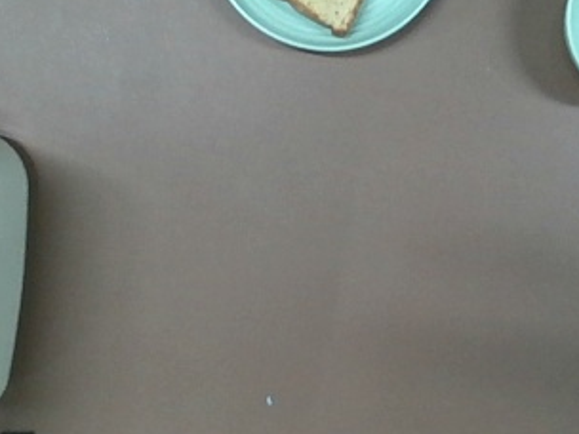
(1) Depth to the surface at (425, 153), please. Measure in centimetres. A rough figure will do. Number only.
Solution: 62
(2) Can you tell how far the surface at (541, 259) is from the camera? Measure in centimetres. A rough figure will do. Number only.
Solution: 62
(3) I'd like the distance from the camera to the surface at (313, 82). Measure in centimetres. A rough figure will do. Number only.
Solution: 62
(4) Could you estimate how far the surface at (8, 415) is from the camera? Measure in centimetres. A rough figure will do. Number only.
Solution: 66
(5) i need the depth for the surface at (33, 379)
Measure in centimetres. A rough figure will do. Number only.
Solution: 66
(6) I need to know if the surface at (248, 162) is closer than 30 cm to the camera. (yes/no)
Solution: no
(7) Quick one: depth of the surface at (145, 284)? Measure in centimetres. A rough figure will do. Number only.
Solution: 64
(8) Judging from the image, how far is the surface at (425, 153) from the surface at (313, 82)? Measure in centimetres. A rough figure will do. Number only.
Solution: 11
